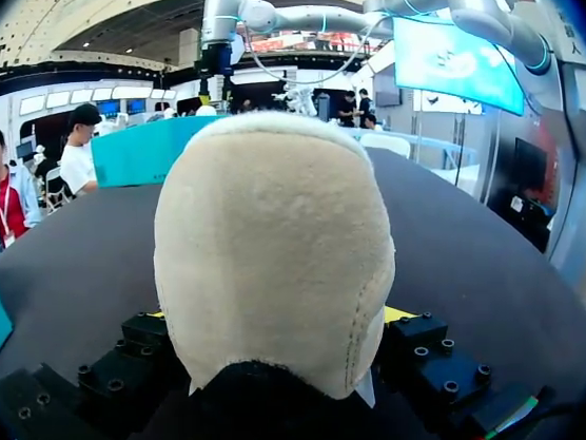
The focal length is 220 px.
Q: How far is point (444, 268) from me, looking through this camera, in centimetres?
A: 17.9
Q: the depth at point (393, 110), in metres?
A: 4.895
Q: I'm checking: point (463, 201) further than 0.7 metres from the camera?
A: No
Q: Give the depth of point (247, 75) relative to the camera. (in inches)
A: 220.5
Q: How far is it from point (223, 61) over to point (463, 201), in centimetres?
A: 69.7
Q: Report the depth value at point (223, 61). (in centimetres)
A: 50.0
